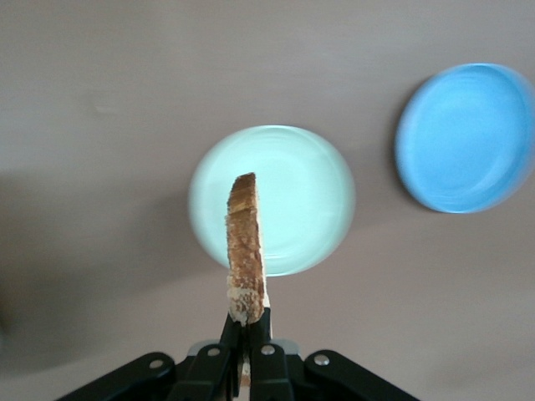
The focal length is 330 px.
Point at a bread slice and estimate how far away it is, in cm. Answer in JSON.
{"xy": [247, 294], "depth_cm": 14.5}
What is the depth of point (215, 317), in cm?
47.2
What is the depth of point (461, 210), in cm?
45.5
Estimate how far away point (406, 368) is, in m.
0.544
